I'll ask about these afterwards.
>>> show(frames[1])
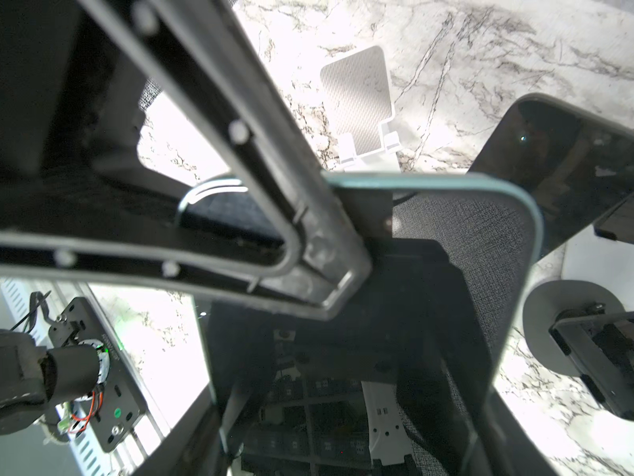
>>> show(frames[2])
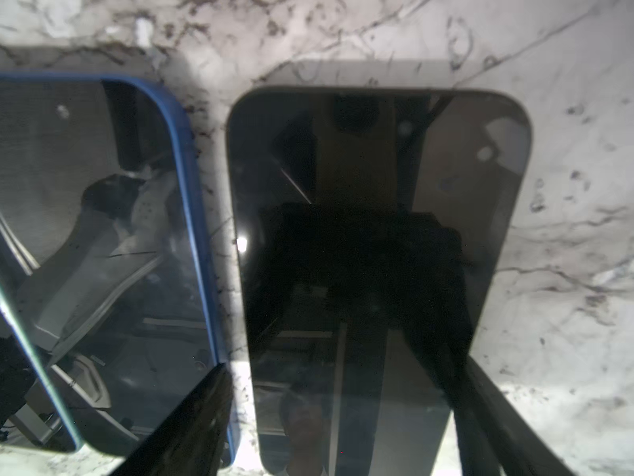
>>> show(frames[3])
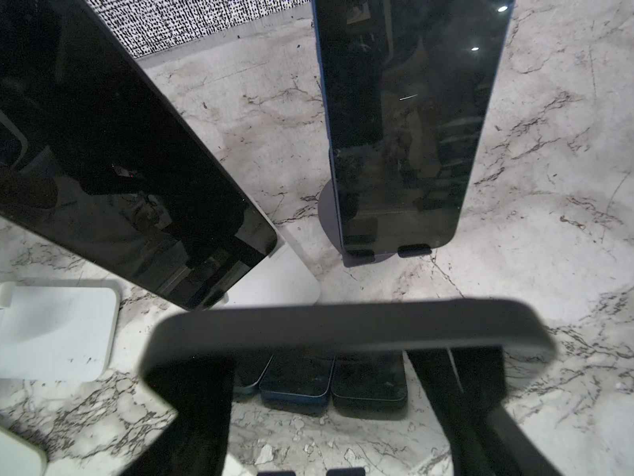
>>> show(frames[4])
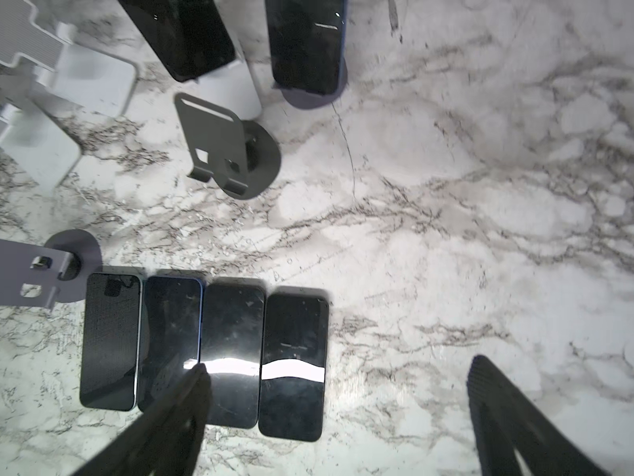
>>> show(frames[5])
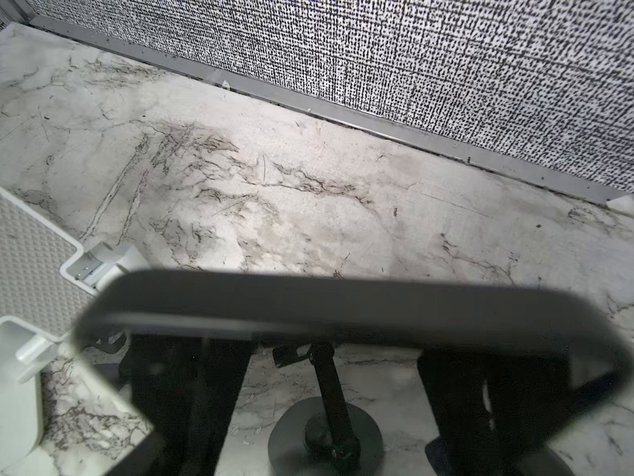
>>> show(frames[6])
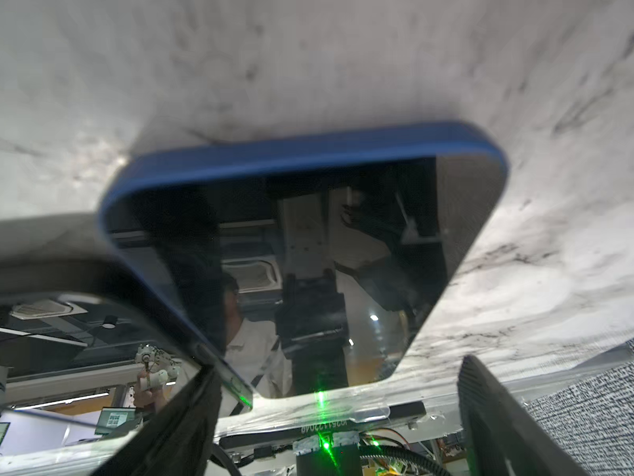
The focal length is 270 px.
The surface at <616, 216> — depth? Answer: Approx. 7.8 centimetres.
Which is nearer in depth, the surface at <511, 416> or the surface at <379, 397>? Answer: The surface at <511, 416>.
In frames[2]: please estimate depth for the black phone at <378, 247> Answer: Approx. 7.5 centimetres.
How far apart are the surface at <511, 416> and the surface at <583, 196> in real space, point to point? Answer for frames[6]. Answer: Approx. 5.7 centimetres.
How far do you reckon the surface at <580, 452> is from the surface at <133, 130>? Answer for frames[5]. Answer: Approx. 44.1 centimetres.
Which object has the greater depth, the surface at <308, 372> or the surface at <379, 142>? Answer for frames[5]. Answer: The surface at <379, 142>.
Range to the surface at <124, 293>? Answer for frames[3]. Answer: Approx. 23.3 centimetres.
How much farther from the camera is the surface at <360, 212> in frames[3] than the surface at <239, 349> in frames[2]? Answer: 4.6 centimetres.
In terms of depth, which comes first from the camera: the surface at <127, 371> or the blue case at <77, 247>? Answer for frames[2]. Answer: The blue case at <77, 247>.
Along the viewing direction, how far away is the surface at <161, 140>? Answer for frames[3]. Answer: Approx. 11.3 centimetres.
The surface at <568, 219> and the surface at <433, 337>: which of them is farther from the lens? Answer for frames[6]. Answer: The surface at <433, 337>.
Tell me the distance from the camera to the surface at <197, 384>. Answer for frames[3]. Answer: Approx. 6.3 centimetres.
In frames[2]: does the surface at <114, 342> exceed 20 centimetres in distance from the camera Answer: No.
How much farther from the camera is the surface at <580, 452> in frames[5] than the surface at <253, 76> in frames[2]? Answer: 9.3 centimetres.
